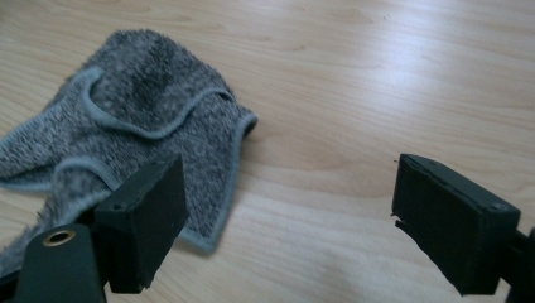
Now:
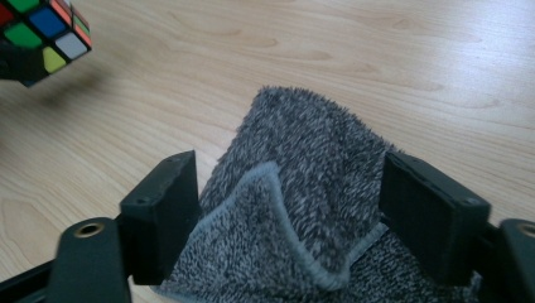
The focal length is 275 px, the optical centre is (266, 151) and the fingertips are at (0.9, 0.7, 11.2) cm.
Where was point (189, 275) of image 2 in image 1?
[19, 154]
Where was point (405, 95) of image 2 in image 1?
[240, 43]
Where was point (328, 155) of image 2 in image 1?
[142, 61]
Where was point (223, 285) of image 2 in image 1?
[48, 158]
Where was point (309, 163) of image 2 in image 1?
[124, 64]
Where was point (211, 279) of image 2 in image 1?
[37, 154]
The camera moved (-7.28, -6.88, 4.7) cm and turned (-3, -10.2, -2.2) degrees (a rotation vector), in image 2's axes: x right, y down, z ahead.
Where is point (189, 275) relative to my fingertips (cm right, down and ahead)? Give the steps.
In image 1: (19, 154)
Lens distortion: small
With the camera's turn undone = (19, 154) rotated by (3, 10.2, 2.2) degrees = (96, 133)
Parallax in y = 133 − 275 = -142 px
Pixels from centre = 133 − 151 = -18 px
Depth = (focal length × move down − pixels from centre × move ahead) ÷ parallax = (275 × (-6.88) − (-18) × 4.7) ÷ (-142) = (-1892 − (-84.6)) ÷ (-142) = -1807.4 ÷ (-142) = 12.7 cm
Right of the camera = (x − centre x) × depth ÷ focal length = (189 − 266) × 12.7 ÷ 275 = -3.6 cm
Down from the camera = (y − centre y) × depth ÷ focal length = (275 − 151) × 12.7 ÷ 275 = 5.7 cm
Offset = (right, down, depth) − fingertips = (-3.6, 5.7, 12.7) − (0.9, 0.7, 11.2) = (-4.5, 5.0, 1.5) cm
Would closing now pinch that exact spot? no
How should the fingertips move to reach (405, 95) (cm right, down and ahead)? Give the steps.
In image 1: (240, 43)
Lens distortion: small
With the camera's turn undone = (240, 43) rotated by (3, 10.2, 2.2) degrees = (294, 26)
Parallax in x = 294 − 405 = -111 px
Pixels from centre = 294 − 266 = 28 px
Depth = (focal length × move right − pixels from centre × move ahead) ÷ parallax = (275 × (-7.28) − 28 × 4.7) ÷ (-111) = (-2002 − 131.6) ÷ (-111) = -2133.6 ÷ (-111) = 19.2 cm
Right of the camera = (x − centre x) × depth ÷ focal length = (405 − 266) × 19.2 ÷ 275 = 9.7 cm
Down from the camera = (y − centre y) × depth ÷ focal length = (95 − 151) × 19.2 ÷ 275 = -3.9 cm
Offset = (right, down, depth) − fingertips = (9.7, -3.9, 19.2) − (0.9, 0.7, 11.2) = (8.8, -4.6, 8.0) cm
Would closing now pinch that exact spot? no
